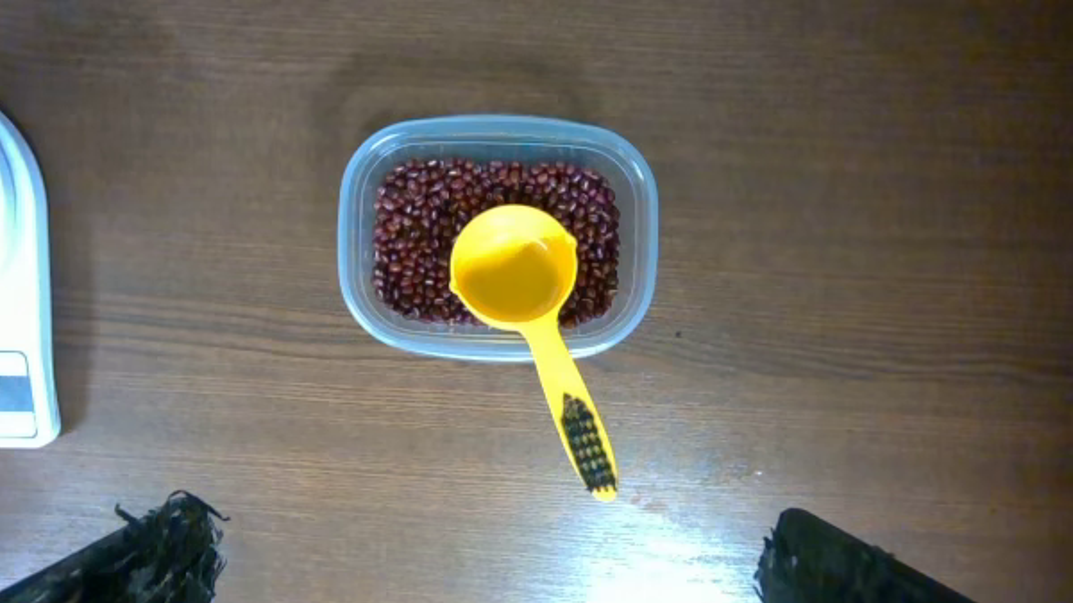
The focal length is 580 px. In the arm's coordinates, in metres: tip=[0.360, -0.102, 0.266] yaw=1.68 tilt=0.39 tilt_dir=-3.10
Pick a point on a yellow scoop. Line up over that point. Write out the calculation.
Yellow scoop: at (514, 249)
Going straight down, the gripper lands at: (485, 360)
Gap right in the picture ~ 0.015 m
Gap up in the picture ~ 0.064 m
Picture right, in the arm's axes = (cos(yaw), sin(yaw)) = (cos(1.68), sin(1.68)) = (-0.109, 0.994)
Picture up, in the arm's axes = (-sin(yaw), cos(yaw)) = (-0.994, -0.109)
Move = gap right * picture right + gap up * picture up = 0.015 * (-0.109, 0.994) + 0.064 * (-0.994, -0.109) = (-0.065, 0.008) m
Target = tip + move = (0.360, -0.102) + (-0.065, 0.008) = (0.295, -0.094) m
Distance to move = sqrt((-0.065)**2 + 0.008**2) = 0.065 m
Lined up already (within 0.02 m)? 0.065 >= 0.02, so no
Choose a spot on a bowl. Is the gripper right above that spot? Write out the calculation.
Bowl: at (526, 140)
Going straight down, the gripper lands at: (485, 360)
Gap right in the picture ~ 0.021 m
Gap up in the picture ~ 0.120 m
Picture right, in the arm's axes = (cos(yaw), sin(yaw)) = (cos(1.68), sin(1.68)) = (-0.109, 0.994)
Picture up, in the arm's axes = (-sin(yaw), cos(yaw)) = (-0.994, -0.109)
Move = gap right * picture right + gap up * picture up = 0.021 * (-0.109, 0.994) + 0.120 * (-0.994, -0.109) = (-0.122, 0.008) m
Target = tip + move = (0.360, -0.102) + (-0.122, 0.008) = (0.238, -0.094) m
Distance to move = sqrt((-0.122)**2 + 0.008**2) = 0.122 m
Lined up (within 0.02 m)? 0.122 >= 0.02, so no
